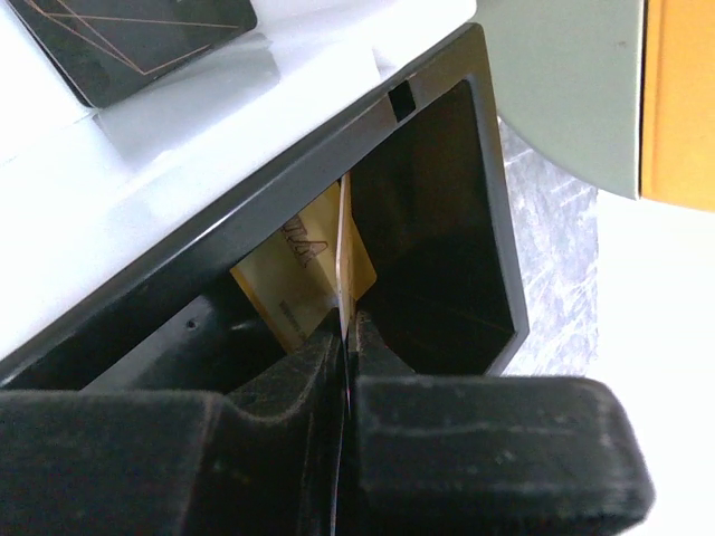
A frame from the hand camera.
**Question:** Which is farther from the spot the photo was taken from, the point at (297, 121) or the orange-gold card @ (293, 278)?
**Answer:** the orange-gold card @ (293, 278)

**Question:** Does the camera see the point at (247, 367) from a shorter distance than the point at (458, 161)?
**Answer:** no

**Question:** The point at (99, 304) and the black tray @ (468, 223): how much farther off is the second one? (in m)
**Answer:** 0.082 meters

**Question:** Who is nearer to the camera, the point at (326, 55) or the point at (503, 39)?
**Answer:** the point at (326, 55)

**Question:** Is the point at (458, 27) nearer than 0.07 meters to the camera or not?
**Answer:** no

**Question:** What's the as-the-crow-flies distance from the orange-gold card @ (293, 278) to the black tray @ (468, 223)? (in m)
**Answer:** 0.074 meters

